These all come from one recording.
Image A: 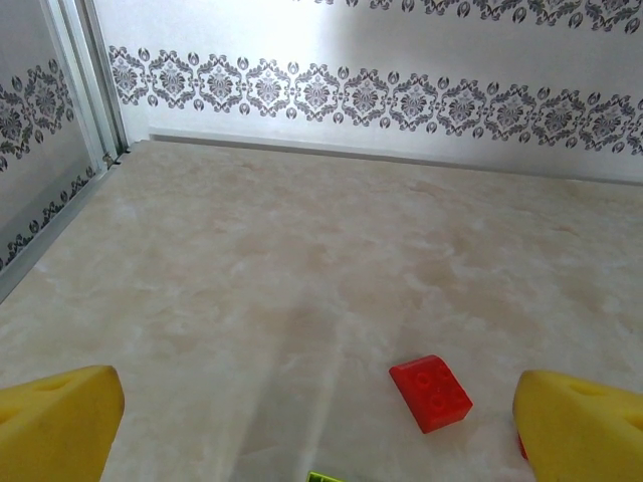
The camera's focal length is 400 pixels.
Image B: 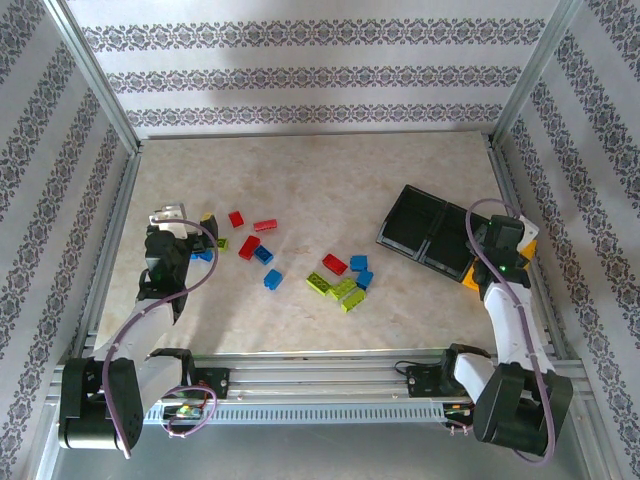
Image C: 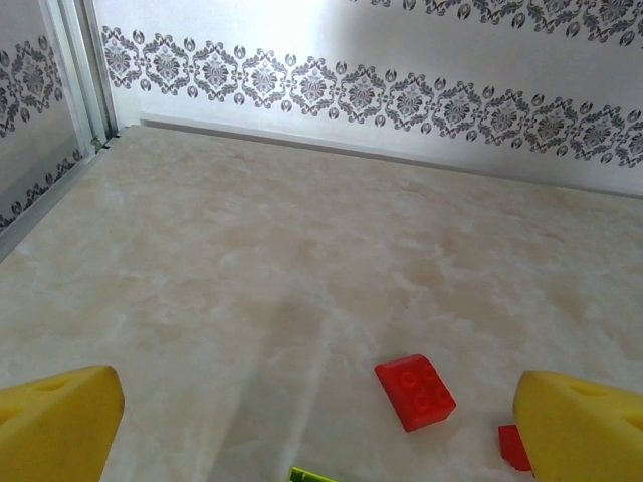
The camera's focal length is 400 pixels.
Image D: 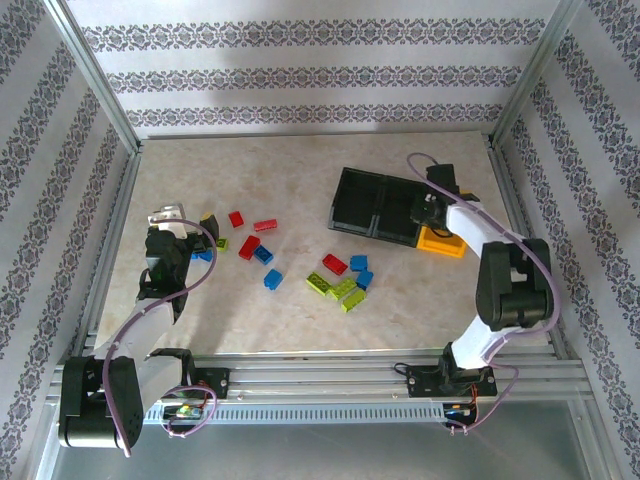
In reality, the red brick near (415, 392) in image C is 0.035m wide.
